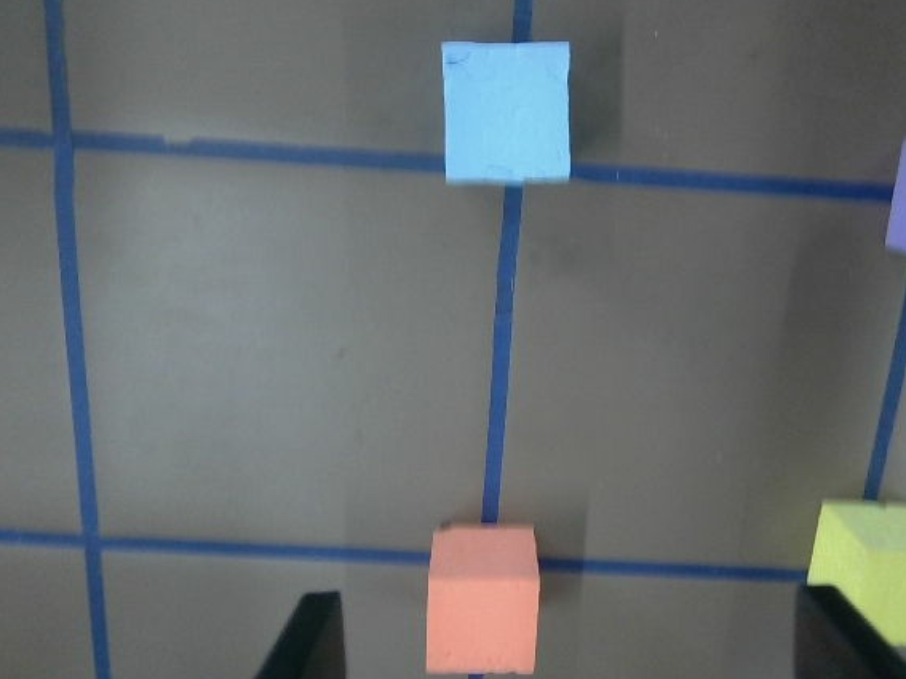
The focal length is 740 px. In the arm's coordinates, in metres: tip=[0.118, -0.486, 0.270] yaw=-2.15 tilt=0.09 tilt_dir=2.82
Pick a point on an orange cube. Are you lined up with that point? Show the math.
Orange cube: at (483, 571)
Going straight down, the gripper lands at: (520, 341)
Error right in the picture ≈ -0.024 m
Error up in the picture ≈ -0.119 m
Picture right, in the arm's axes = (cos(yaw), sin(yaw)) = (cos(-2.15), sin(-2.15)) = (-0.547, -0.837)
Picture up, in the arm's axes = (-sin(yaw), cos(yaw)) = (0.837, -0.547)
Move = error right × picture right + error up × picture up = -0.024 × (-0.547, -0.837) + (-0.119) × (0.837, -0.547) = (-0.086, 0.085) m
New position = tip + move = (0.118, -0.486) + (-0.086, 0.085) = (0.032, -0.401) m
Distance to move = √((-0.086)² + 0.085²) = 0.121 m
Lined up (within 0.02 m)? 0.121 ≥ 0.02, so no
